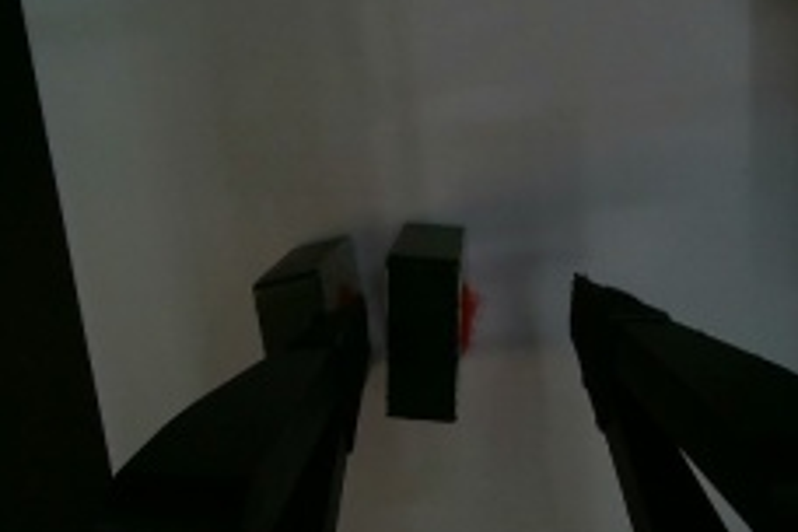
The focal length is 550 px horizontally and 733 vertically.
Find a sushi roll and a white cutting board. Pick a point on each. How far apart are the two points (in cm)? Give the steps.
Sushi roll: pixel (421, 320), depth: about 15.4 cm
White cutting board: pixel (519, 47), depth: about 17.2 cm
Gap across the image: about 6.9 cm
Depth gap = 17.2 - 15.4 = 1.8 cm
Straight-line distance = sqrt(gap across the image^2 + depth gap^2) = sqrt(6.9^2 + 1.8^2) = 7.1 cm
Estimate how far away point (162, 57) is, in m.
0.18
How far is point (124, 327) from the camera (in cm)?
20.2
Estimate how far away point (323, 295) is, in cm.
15.5
